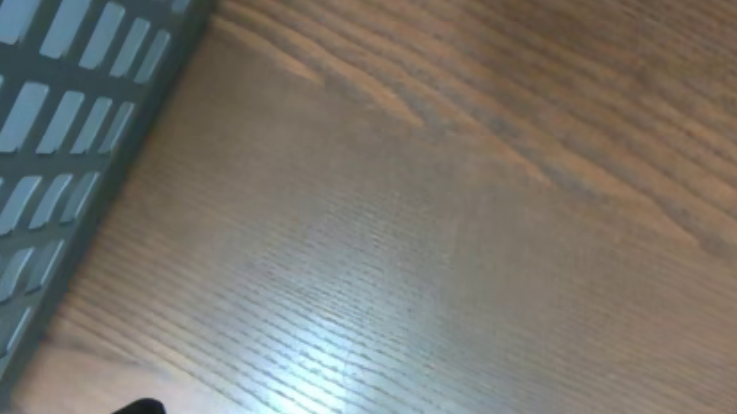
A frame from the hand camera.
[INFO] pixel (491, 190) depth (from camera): 308 mm.
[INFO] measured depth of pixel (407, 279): 316 mm.
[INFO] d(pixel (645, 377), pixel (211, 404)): 241 mm.
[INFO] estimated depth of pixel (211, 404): 333 mm.
